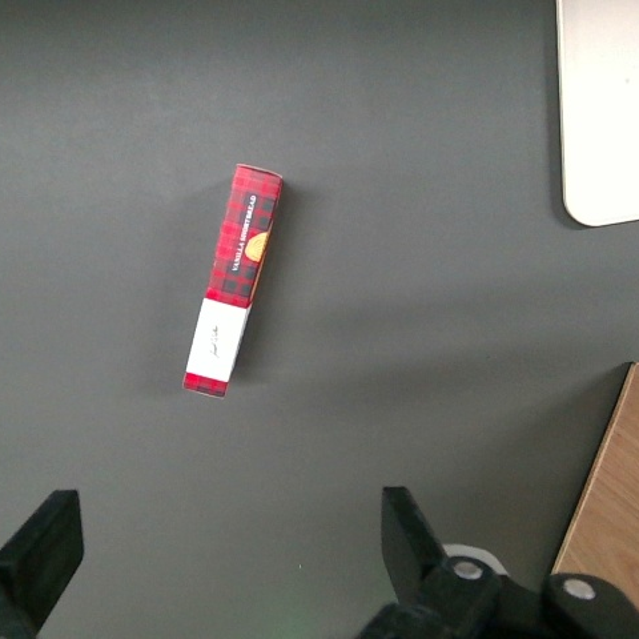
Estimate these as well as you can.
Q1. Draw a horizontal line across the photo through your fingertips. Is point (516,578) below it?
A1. Yes.

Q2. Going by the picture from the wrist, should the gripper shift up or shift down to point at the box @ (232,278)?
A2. Up.

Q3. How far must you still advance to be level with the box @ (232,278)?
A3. About 316 millimeters.

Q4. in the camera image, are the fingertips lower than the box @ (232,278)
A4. Yes.

